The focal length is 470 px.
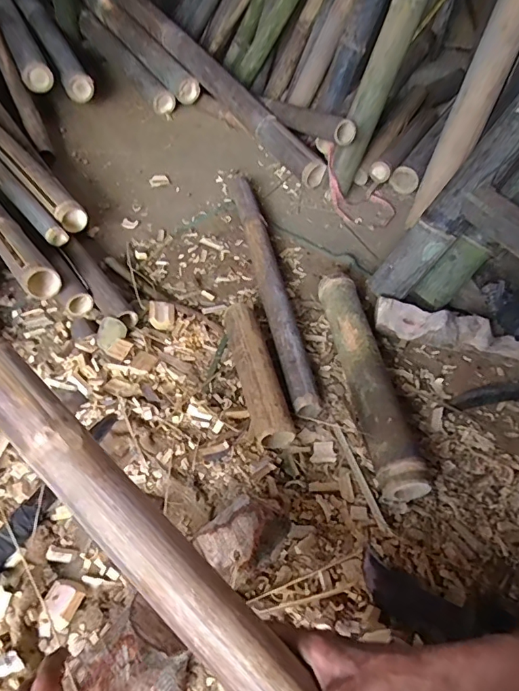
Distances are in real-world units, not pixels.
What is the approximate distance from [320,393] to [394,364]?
0.517 ft

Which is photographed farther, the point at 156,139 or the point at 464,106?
the point at 156,139

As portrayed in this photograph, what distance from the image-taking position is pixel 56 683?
36.5 cm

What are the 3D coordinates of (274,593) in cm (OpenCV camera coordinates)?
(1.7, 29.2, 55.2)

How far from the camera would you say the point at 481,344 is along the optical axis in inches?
31.44

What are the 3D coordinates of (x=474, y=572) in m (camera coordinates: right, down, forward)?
(0.270, 0.286, 0.589)

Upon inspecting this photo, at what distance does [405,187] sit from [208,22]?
961 mm

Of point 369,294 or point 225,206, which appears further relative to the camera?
point 225,206

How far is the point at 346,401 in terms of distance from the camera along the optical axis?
2.449 ft

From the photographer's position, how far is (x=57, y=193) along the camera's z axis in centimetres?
90.3

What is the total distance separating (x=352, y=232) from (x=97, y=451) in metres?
0.82

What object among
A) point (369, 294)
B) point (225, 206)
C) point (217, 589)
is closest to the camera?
point (217, 589)

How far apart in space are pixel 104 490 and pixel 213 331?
0.46m

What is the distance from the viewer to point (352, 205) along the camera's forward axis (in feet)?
3.65

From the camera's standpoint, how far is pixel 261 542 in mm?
539

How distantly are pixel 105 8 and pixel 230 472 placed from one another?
4.932ft

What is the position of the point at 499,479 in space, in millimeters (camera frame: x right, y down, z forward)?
(345, 193, 675)

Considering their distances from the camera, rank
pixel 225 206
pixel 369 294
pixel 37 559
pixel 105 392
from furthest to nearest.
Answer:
pixel 225 206 → pixel 369 294 → pixel 105 392 → pixel 37 559

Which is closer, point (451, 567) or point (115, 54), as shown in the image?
point (451, 567)

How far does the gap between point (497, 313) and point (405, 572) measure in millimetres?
517

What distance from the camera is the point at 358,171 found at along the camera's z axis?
1134 mm

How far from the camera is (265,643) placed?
1.250 ft

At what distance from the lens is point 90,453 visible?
1.342ft
